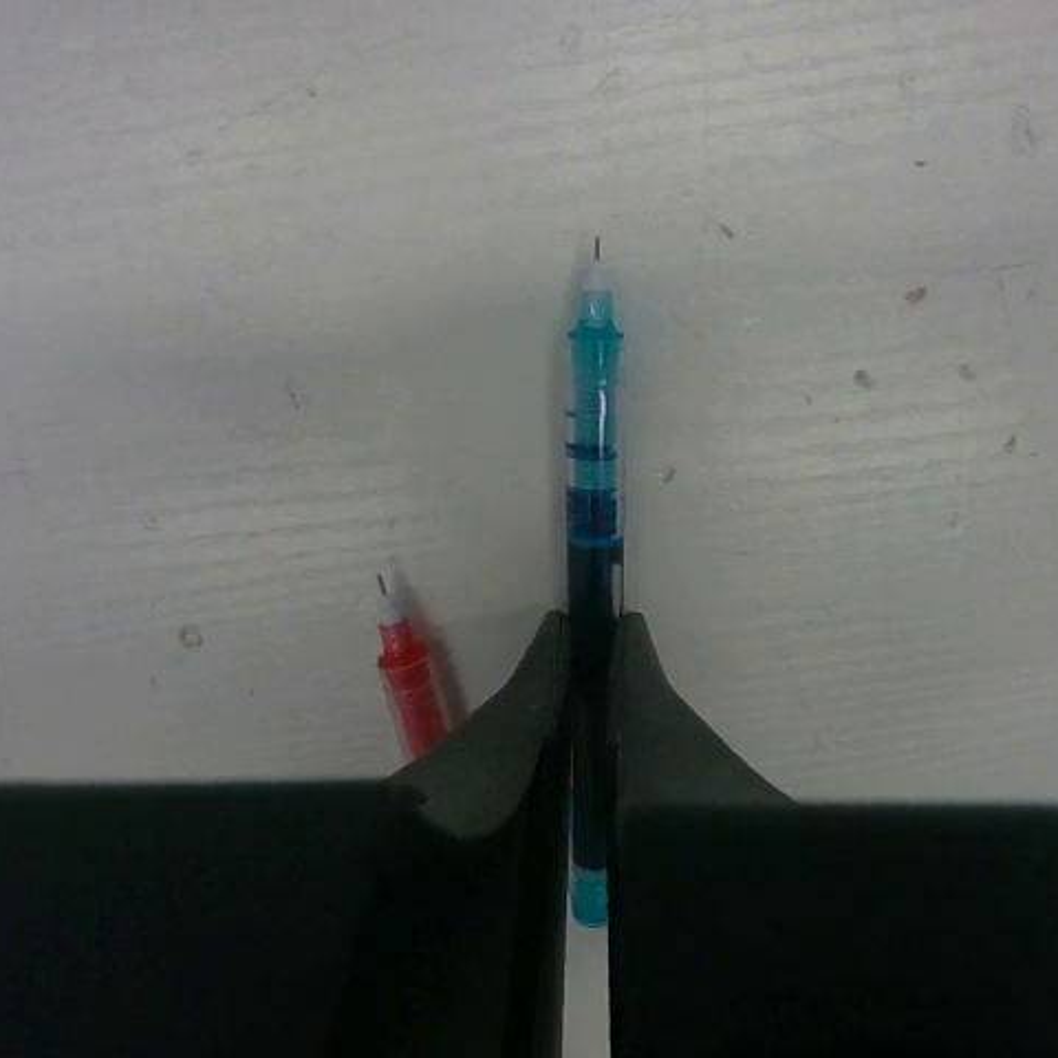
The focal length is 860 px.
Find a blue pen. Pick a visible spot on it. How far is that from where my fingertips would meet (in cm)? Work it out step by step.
Where the fingertips would meet: pixel (589, 677), depth ≈ 14.8 cm
Blue pen: pixel (591, 417), depth ≈ 13.5 cm
Ahead = object depth − fingertip depth = 13.5 − 14.8 = -1.3 cm
Right of the fingertips ≈ 0.1 cm
Down from the fingertips ≈ -4.3 cm
Distance = √(ahead² + right² + down²) = √((-1.3)² + 0.1² + (-4.3)²) = 4.5 cm
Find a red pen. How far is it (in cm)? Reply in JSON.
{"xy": [406, 666], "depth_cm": 14.5}
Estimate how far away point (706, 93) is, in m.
0.128
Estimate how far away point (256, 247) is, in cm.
12.9
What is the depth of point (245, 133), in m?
0.125
